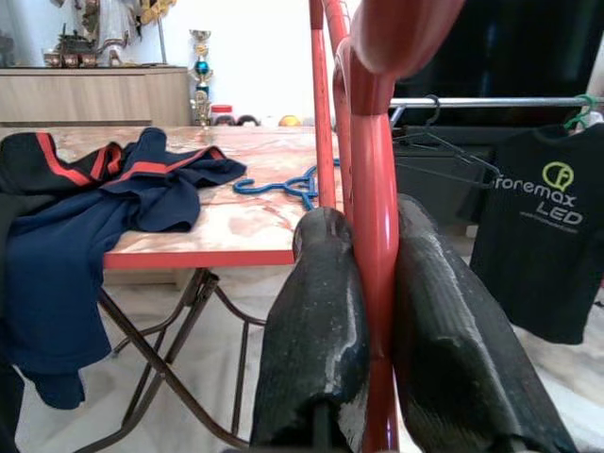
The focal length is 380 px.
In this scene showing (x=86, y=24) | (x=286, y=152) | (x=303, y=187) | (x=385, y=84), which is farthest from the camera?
(x=86, y=24)

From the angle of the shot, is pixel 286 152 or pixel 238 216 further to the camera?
pixel 286 152

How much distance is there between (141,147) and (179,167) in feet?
0.188

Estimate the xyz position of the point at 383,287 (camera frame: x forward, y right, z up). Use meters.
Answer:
(0.069, 0.014, -0.012)

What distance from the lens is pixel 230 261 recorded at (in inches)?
14.61

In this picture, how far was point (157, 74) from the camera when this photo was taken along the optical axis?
1313mm

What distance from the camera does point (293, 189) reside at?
1.795 feet

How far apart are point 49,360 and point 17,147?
0.935 ft

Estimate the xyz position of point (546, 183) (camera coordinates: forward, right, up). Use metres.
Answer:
(1.045, 0.670, 0.098)

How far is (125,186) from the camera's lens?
17.55 inches

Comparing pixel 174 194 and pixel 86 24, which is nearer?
pixel 174 194

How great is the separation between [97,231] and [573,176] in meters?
1.089

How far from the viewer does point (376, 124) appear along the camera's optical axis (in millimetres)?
74

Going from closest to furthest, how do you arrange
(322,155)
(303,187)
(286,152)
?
1. (322,155)
2. (303,187)
3. (286,152)

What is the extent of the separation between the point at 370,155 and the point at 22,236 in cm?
41.7

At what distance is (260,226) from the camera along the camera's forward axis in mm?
425

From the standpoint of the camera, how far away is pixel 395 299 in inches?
2.68

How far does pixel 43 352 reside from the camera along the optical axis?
35.8 centimetres

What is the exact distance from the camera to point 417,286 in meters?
0.062

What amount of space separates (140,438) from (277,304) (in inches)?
43.10

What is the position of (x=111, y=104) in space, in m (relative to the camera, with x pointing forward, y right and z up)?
(1.245, -0.638, 0.380)

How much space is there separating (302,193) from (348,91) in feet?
1.440

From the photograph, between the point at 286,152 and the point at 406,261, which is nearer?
the point at 406,261
